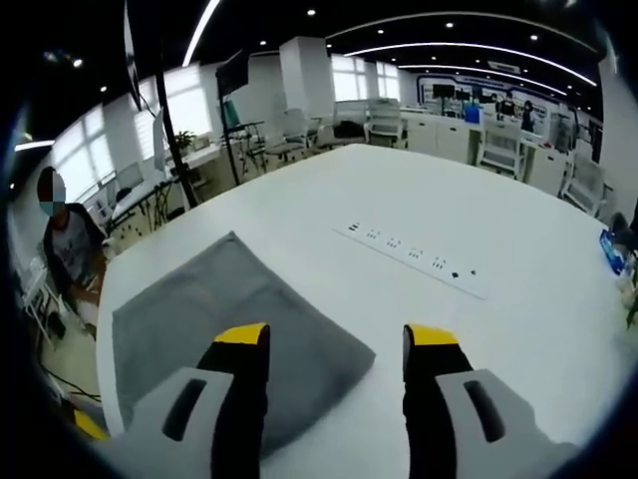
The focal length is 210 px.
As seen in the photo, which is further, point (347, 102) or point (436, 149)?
point (347, 102)

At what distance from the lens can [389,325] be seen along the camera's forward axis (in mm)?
231

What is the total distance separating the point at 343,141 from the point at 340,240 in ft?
7.513

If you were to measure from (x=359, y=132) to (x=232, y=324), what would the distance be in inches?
98.51

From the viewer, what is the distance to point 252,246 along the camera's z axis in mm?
387

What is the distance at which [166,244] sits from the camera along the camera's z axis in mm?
424

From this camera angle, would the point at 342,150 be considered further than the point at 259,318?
Yes

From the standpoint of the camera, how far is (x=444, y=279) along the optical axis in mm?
271

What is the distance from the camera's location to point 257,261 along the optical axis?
350mm

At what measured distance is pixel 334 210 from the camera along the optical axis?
0.464m

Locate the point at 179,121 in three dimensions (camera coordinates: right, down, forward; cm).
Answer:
(-294.8, -221.3, 288.5)

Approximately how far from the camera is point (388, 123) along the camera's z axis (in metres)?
2.389

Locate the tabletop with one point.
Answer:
(399, 200)

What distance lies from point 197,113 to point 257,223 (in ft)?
14.273

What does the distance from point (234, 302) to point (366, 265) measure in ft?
0.680

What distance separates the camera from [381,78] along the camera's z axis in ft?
16.864

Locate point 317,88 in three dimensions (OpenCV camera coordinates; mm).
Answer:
(-268, -2963, 3533)

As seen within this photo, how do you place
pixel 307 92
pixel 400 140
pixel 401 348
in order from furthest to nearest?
pixel 307 92
pixel 400 140
pixel 401 348
